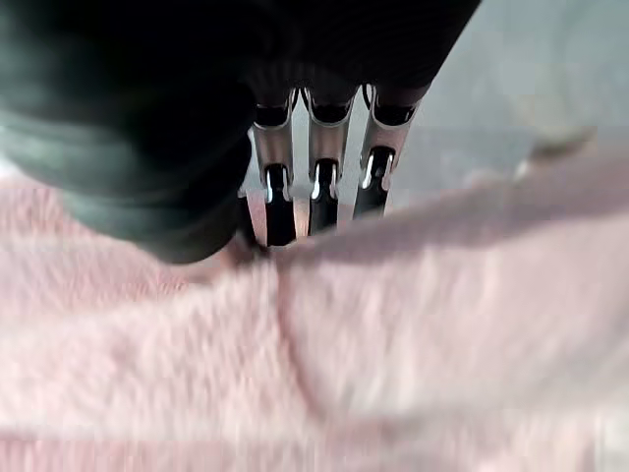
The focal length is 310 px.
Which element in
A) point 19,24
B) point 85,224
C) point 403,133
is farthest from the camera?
point 403,133

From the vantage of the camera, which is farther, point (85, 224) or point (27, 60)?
point (85, 224)

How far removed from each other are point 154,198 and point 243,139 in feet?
0.081

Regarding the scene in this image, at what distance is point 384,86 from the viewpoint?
8.7 cm

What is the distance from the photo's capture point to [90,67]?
4.9cm

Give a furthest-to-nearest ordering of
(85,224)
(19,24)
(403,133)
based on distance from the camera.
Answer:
(403,133)
(85,224)
(19,24)

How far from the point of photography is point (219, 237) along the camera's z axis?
0.313 ft

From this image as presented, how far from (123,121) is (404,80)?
0.227ft

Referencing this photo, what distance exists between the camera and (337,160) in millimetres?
143

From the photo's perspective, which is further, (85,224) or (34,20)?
(85,224)

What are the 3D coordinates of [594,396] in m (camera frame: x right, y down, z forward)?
(0.142, 0.070, 0.147)

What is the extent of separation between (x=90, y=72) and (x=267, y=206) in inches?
3.51

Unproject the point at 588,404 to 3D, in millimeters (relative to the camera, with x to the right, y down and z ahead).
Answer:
(139, 74, 148)

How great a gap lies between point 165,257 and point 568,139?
0.266 m

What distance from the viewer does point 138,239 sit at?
8.4cm

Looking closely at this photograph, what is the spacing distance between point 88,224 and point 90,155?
0.027 m

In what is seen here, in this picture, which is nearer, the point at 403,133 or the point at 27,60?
the point at 27,60

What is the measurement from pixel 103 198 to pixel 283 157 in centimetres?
7.9

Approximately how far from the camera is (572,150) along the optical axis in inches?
8.31

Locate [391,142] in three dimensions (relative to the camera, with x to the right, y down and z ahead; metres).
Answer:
(0.039, -0.046, 0.131)

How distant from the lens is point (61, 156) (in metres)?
0.060

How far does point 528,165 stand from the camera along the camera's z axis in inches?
8.34

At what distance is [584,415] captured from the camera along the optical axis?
0.148m
